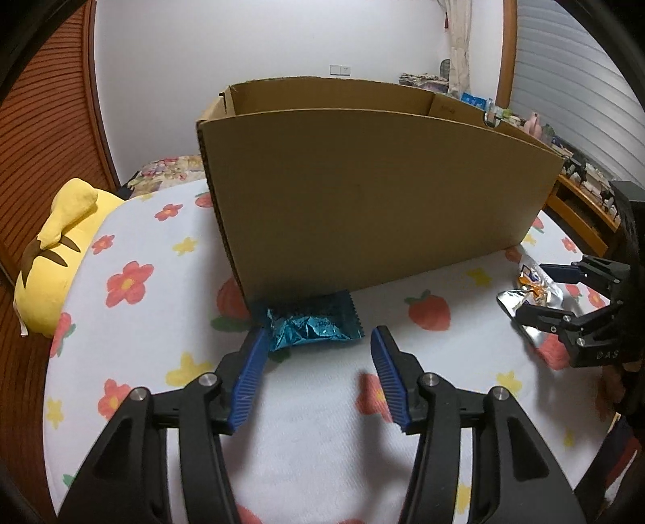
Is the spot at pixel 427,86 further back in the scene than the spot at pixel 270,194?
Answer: yep
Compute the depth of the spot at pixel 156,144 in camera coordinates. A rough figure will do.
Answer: Maybe 148 centimeters.
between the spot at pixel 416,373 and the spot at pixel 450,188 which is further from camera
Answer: Probably the spot at pixel 450,188.
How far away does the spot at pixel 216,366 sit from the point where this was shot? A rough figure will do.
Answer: I'd estimate 13 centimeters.
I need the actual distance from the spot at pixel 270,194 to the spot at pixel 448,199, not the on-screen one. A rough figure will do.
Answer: Somewhere around 10 centimeters.
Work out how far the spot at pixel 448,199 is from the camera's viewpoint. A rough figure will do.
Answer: Approximately 13 centimeters.
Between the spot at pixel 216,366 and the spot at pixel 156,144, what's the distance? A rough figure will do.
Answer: 211 centimeters
